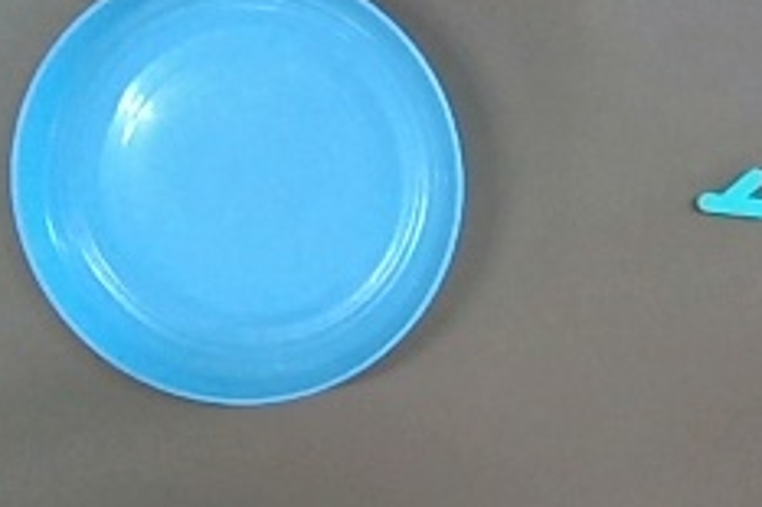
Not the length, the width: how wide is the blue plate at (237,142) (cm)? Digits only.
Answer:
19.8
